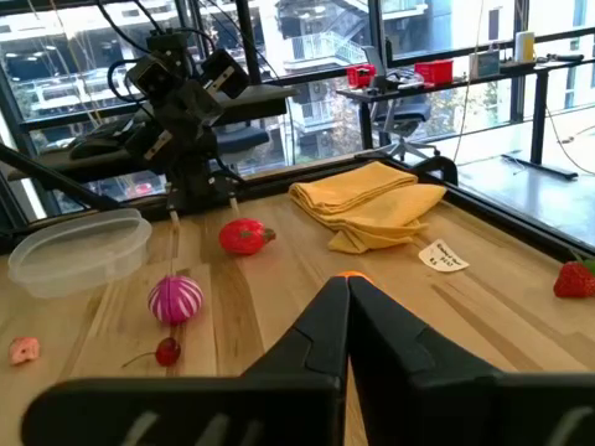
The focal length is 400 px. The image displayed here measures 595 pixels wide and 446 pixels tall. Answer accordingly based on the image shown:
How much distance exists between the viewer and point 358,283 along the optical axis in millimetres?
101

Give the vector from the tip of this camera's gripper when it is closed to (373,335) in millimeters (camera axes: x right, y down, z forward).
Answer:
(0, 2, -33)

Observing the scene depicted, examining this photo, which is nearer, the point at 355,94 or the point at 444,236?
the point at 444,236

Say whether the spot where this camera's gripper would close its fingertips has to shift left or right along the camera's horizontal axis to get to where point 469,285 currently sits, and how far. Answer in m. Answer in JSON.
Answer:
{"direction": "right", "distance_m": 0.162}

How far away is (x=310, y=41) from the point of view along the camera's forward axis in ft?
10.257

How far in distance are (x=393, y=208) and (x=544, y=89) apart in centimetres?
324.2

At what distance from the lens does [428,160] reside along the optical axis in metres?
0.723

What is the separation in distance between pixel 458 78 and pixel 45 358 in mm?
2828

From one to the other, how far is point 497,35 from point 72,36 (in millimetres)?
3397

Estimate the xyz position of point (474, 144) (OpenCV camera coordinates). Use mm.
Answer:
(1608, -716, 3613)

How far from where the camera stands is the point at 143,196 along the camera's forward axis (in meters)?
0.812

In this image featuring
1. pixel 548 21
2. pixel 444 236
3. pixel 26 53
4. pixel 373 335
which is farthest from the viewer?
pixel 548 21

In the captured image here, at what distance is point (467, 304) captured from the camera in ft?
1.251

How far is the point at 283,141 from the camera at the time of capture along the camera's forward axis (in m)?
3.246

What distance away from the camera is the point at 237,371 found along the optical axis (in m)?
0.346

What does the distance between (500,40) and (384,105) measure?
1.233 m

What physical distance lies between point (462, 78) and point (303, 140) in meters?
1.292

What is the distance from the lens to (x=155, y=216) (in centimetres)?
73.7

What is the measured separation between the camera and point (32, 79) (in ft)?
10.277

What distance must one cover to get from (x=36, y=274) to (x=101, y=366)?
0.275 meters

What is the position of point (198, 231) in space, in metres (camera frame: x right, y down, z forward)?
(-0.159, 0.013, 0.663)

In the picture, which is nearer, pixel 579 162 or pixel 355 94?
pixel 355 94

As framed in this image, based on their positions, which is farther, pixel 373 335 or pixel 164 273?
pixel 164 273

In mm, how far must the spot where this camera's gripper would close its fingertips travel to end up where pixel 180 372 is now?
295

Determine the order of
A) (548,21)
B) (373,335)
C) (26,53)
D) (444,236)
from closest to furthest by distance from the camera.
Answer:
(373,335) < (444,236) < (26,53) < (548,21)

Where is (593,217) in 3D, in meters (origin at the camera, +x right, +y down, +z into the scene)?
(1.794, -0.034, 2.367)

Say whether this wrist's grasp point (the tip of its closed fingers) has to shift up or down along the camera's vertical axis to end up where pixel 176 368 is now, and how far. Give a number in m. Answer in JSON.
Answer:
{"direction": "down", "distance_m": 0.111}
